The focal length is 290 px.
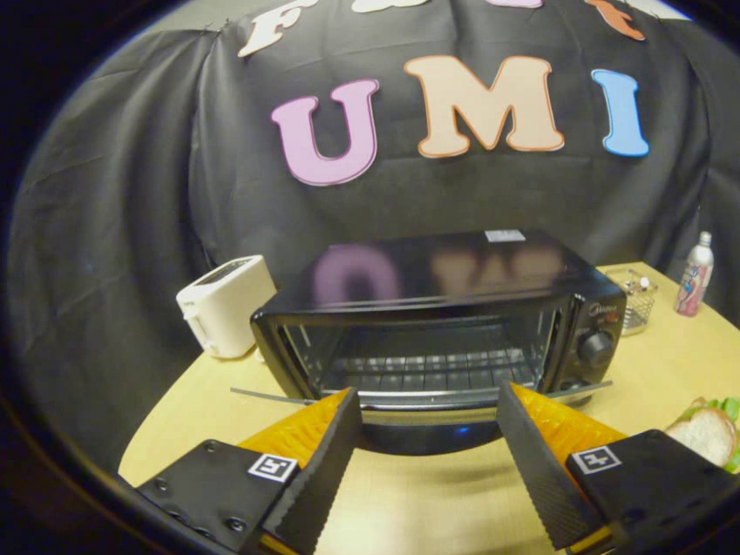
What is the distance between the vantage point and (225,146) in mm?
707

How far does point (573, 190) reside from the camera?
54.1 centimetres

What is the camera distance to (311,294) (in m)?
0.267

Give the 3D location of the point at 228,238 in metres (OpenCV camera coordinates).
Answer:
(-0.455, -0.140, 0.822)

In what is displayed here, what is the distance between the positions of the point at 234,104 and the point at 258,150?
0.236 meters

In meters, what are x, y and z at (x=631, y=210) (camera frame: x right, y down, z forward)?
(0.688, -0.223, 0.508)

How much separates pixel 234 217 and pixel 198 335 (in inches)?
17.73

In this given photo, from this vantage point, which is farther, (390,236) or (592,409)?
(390,236)

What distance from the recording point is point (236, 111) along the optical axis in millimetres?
655

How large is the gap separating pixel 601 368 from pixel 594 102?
28.82 inches

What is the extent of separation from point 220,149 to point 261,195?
0.252m

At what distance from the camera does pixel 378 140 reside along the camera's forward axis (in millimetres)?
614

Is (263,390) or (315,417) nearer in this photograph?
(315,417)

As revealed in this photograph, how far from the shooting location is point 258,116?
2.146 ft

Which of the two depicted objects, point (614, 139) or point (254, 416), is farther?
point (614, 139)

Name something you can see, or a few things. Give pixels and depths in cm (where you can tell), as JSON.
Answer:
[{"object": "small wire basket", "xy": [637, 301]}, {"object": "pale wooden tabletop", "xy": [426, 517]}, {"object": "black toaster oven", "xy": [439, 329]}, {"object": "sandwich", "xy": [711, 432]}, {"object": "bottle", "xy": [694, 275]}, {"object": "white toaster", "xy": [226, 306], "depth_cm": 48.7}]

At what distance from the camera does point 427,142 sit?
1.912ft

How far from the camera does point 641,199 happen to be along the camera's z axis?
0.483 meters
